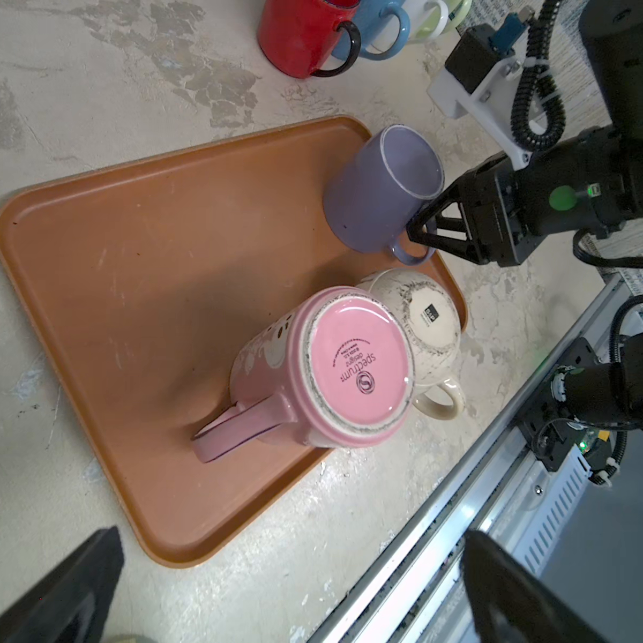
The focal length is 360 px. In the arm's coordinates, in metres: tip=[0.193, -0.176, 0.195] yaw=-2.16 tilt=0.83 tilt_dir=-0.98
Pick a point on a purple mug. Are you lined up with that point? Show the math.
Purple mug: pixel (379, 186)
Going straight down, the gripper lands at: (187, 459)
Error right in the picture ≈ 0.139 m
Error up in the picture ≈ 0.207 m
Picture right, in the arm's axes = (cos(yaw), sin(yaw)) = (cos(-2.16), sin(-2.16)) = (-0.556, -0.831)
Picture up, in the arm's axes = (-sin(yaw), cos(yaw)) = (0.831, -0.556)
Move = error right * picture right + error up * picture up = 0.139 * (-0.556, -0.831) + 0.207 * (0.831, -0.556) = (0.095, -0.231) m
Target = tip + move = (0.193, -0.176) + (0.095, -0.231) = (0.288, -0.407) m
Length of the move = sqrt(0.095^2 + (-0.231)^2) = 0.250 m
Lined up (within 0.02 m)? 0.250 >= 0.02, so no
